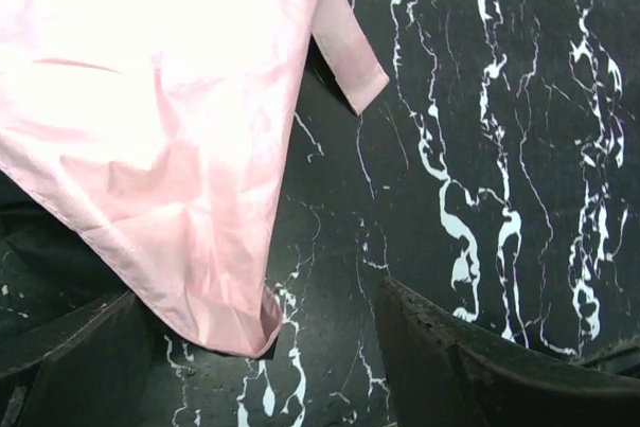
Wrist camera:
Q: What's the left-right separation from the fingertips to the fabric seen at (21, 53) in cm?
A: 6.4 to the left
Q: What's the remaining forward stroke to the fabric seen at (21, 53) in cm?
A: 3.3
